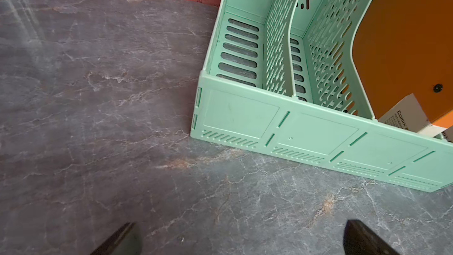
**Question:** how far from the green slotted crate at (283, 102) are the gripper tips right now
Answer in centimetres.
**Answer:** 10.9 centimetres

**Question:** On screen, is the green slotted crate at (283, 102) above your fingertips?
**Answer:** yes

